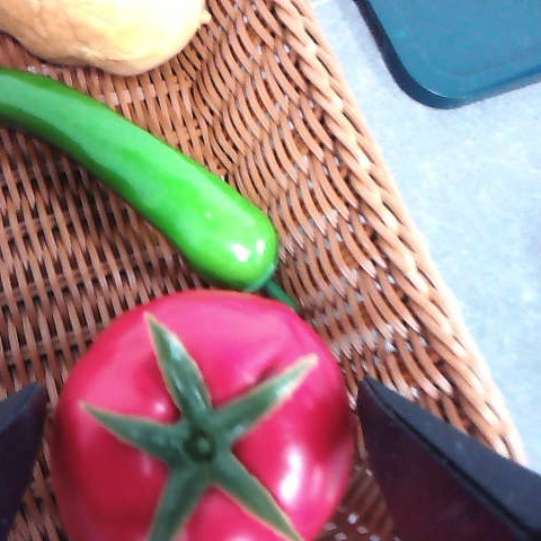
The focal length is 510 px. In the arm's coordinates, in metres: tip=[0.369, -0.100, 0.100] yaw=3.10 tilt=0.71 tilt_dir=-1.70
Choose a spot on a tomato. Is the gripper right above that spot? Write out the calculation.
Tomato: at (202, 422)
Where the gripper would land: (207, 394)
Error right in the picture ≈ -0.002 m
Error up in the picture ≈ -0.007 m
Picture right, in the arm's axes = (cos(yaw), sin(yaw)) = (cos(3.10), sin(3.10)) = (-0.999, 0.042)
Picture up, in the arm's axes = (-sin(yaw), cos(yaw)) = (-0.042, -0.999)
Move = error right × picture right + error up × picture up = -0.002 × (-0.999, 0.042) + (-0.007) × (-0.042, -0.999) = (0.002, 0.007) m
Goal = tip + move = (0.369, -0.100) + (0.002, 0.007) = (0.371, -0.093) m
Distance to move = √(0.002² + 0.007²) = 0.007 m
Lined up (within 0.02 m)? 0.007 < 0.02, so yes
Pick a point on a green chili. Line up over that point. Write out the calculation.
Green chili: at (92, 157)
Where the gripper would land: (207, 394)
Error right in the picture ≈ -0.036 m
Error up in the picture ≈ 0.083 m
Picture right, in the arm's axes = (cos(yaw), sin(yaw)) = (cos(3.10), sin(3.10)) = (-0.999, 0.042)
Picture up, in the arm's axes = (-sin(yaw), cos(yaw)) = (-0.042, -0.999)
Move = error right × picture right + error up × picture up = -0.036 × (-0.999, 0.042) + 0.083 × (-0.042, -0.999) = (0.032, -0.084) m
Goal = tip + move = (0.369, -0.100) + (0.032, -0.084) = (0.401, -0.184) m
Distance to move = √(0.032² + (-0.084)²) = 0.090 m
Lined up to begin with (within 0.02 m)? 0.090 ≥ 0.02, so no
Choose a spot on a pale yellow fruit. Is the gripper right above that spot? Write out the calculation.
Pale yellow fruit: at (92, 28)
Where the gripper would land: (207, 394)
Error right in the picture ≈ -0.037 m
Error up in the picture ≈ 0.122 m
Picture right, in the arm's axes = (cos(yaw), sin(yaw)) = (cos(3.10), sin(3.10)) = (-0.999, 0.042)
Picture up, in the arm's axes = (-sin(yaw), cos(yaw)) = (-0.042, -0.999)
Move = error right × picture right + error up × picture up = -0.037 × (-0.999, 0.042) + 0.122 × (-0.042, -0.999) = (0.032, -0.123) m
Goal = tip + move = (0.369, -0.100) + (0.032, -0.123) = (0.401, -0.223) m
Distance to move = √(0.032² + (-0.123)²) = 0.127 m
Lined up (within 0.02 m)? 0.127 ≥ 0.02, so no
